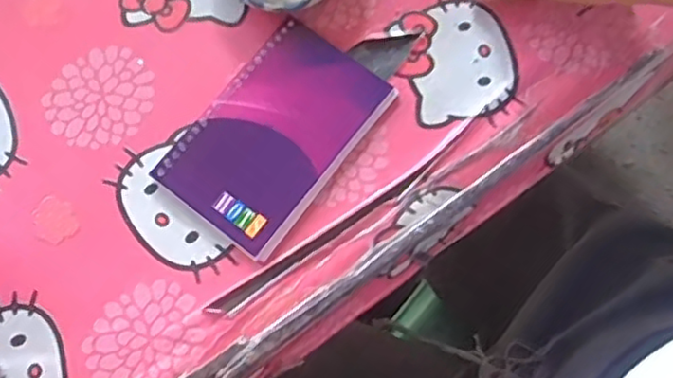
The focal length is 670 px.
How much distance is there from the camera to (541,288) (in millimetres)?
518

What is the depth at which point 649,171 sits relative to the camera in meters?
1.305

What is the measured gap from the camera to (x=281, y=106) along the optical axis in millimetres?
393

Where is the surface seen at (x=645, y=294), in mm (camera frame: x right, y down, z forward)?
(213, 73, 469)

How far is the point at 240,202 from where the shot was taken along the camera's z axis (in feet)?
1.235

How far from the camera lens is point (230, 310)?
14.34 inches

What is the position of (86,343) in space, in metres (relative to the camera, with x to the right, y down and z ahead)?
(-0.137, 0.085, 0.357)

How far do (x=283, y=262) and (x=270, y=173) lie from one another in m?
0.052

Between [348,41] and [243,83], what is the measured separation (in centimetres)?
7.0

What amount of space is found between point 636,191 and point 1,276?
121.0 centimetres

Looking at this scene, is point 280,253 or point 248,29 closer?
point 280,253

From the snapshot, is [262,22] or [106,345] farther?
[262,22]

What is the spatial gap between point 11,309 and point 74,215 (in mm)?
62

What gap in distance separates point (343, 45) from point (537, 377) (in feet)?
0.829

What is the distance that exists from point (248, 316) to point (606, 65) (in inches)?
10.19

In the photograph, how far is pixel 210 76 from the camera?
406 millimetres

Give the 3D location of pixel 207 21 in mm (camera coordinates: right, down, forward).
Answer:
(-81, -105, 418)

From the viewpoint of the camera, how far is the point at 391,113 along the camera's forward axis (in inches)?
15.67

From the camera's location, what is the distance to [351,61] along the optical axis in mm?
402

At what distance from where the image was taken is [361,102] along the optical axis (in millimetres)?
396

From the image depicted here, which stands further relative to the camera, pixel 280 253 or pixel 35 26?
pixel 35 26
